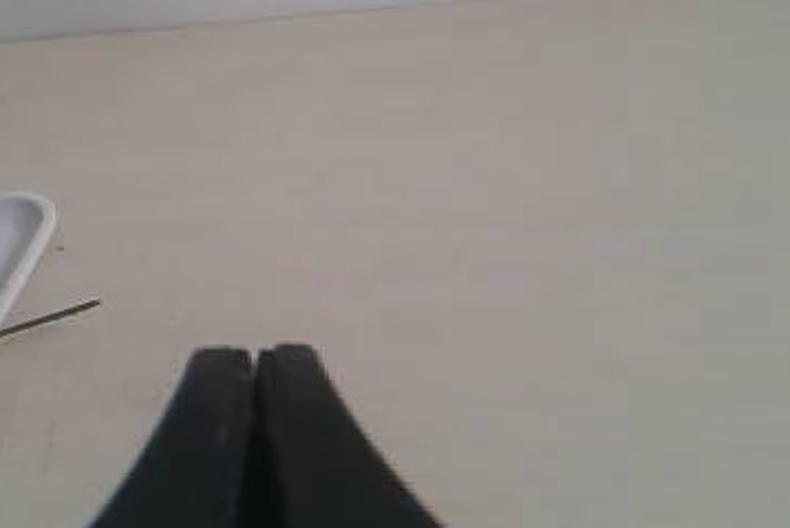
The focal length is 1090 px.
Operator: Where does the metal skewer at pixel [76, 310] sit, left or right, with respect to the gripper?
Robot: Hmm, left.
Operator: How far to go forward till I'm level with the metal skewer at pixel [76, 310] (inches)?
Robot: 12 in.
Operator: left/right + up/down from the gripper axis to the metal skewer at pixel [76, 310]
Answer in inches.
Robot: Move 3 in left and 6 in down.
